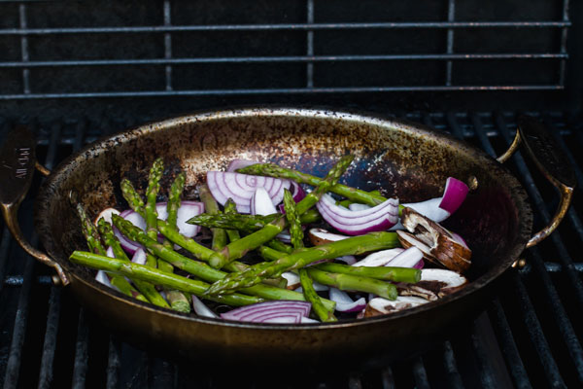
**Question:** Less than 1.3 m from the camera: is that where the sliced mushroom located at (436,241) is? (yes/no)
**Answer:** Yes.

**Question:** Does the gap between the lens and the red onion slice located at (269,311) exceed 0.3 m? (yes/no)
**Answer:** Yes.

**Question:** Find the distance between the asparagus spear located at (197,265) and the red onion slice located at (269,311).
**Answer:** As the crow flies, the asparagus spear located at (197,265) to the red onion slice located at (269,311) is 0.062 m.

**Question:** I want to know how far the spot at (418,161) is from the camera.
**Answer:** From the lens, the spot at (418,161) is about 0.758 m away.

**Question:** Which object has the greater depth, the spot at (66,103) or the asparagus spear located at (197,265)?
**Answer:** Between the spot at (66,103) and the asparagus spear located at (197,265), the one lying at greater depth is the spot at (66,103).

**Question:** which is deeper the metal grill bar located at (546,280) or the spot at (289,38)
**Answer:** Comparing how far the metal grill bar located at (546,280) and the spot at (289,38) are from the camera, the farther is the spot at (289,38).

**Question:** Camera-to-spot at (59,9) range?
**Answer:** The estimated depth of the spot at (59,9) from the camera is 0.931 m.

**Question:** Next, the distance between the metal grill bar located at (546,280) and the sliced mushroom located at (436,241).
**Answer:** The Euclidean distance from the metal grill bar located at (546,280) to the sliced mushroom located at (436,241) measures 0.104 m.

